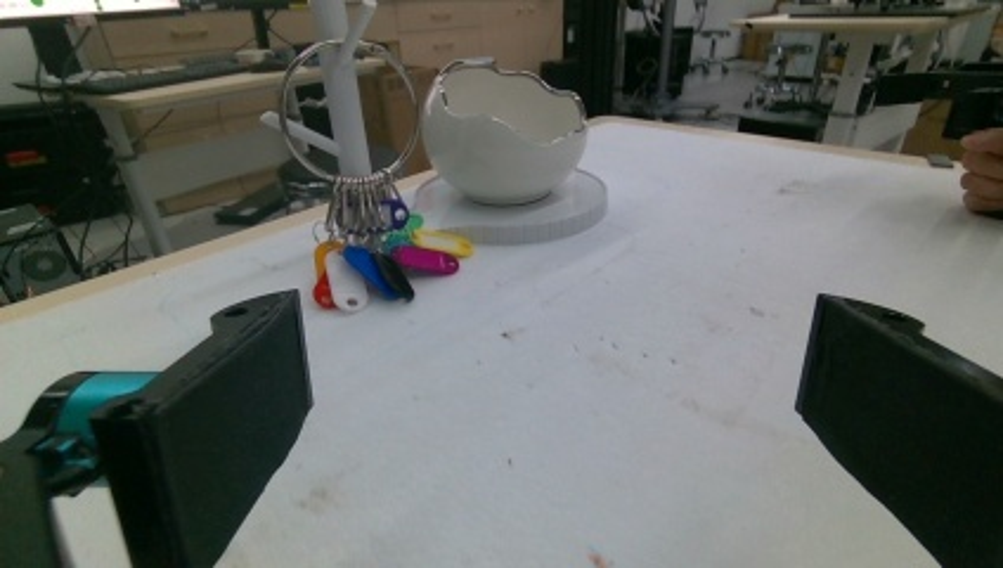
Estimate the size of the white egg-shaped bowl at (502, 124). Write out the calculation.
Actual size ~ 12.4 cm
Edge pixels: (424, 112), (578, 161)
Apparent size = sqrt((578 - 424)**2 + (161 - 112)**2) = 162 px
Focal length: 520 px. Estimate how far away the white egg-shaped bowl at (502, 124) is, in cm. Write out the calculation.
Distance = focal length * actual size / apparent size = 520 * 12.4 / 162 = 39.8 cm
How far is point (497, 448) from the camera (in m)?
0.21
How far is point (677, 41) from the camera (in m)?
3.67
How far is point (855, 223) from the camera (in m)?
0.40
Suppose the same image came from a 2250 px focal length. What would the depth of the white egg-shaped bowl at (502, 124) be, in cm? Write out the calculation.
Distance = focal length * actual size / apparent size = 2250 * 12.4 / 162 = 172.2 cm
